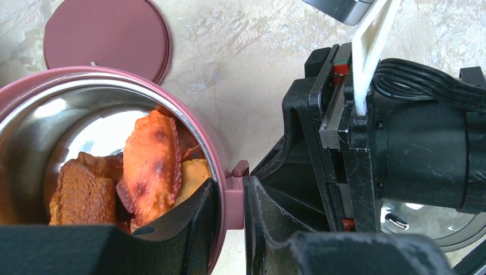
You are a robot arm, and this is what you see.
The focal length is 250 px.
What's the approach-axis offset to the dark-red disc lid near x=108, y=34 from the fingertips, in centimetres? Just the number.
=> 19.0
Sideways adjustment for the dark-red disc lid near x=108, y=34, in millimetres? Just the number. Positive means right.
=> -147
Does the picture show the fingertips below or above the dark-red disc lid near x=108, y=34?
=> below
